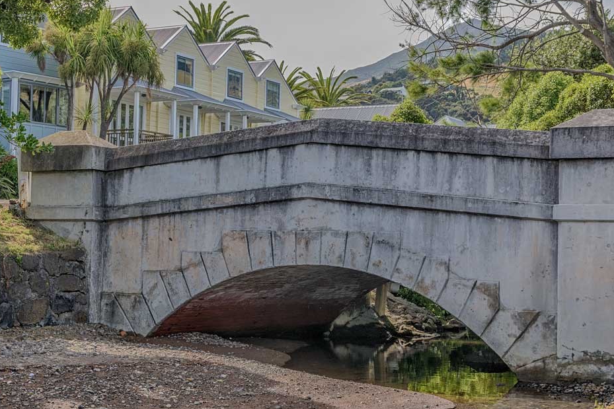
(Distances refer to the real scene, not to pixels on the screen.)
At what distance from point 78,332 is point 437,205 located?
498cm

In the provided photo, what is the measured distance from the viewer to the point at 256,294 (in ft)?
36.9

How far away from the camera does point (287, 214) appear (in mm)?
9379

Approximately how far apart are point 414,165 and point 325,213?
1199mm

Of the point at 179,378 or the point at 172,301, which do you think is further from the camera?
the point at 172,301

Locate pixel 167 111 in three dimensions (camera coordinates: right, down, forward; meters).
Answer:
(-4.80, -3.21, 26.82)

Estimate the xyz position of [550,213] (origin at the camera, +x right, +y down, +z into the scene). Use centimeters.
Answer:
(259, 10, 824)

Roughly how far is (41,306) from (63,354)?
1854 mm

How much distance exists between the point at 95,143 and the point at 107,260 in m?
1.64

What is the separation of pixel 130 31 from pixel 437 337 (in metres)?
13.2

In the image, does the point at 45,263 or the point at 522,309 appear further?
the point at 45,263

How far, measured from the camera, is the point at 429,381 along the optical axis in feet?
32.7

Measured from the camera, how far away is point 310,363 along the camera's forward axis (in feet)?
36.3

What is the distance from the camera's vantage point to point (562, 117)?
1543cm

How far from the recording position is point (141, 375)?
7929 millimetres

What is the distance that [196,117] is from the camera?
25.9 m

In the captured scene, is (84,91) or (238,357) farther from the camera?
(84,91)

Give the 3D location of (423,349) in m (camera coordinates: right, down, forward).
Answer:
(2.00, 2.50, 13.30)

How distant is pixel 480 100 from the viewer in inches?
668

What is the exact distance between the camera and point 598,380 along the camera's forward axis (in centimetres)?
794

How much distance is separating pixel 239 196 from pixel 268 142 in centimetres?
78

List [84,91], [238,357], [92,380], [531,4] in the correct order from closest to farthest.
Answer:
[92,380] → [238,357] → [531,4] → [84,91]

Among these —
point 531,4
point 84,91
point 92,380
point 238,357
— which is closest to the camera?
point 92,380
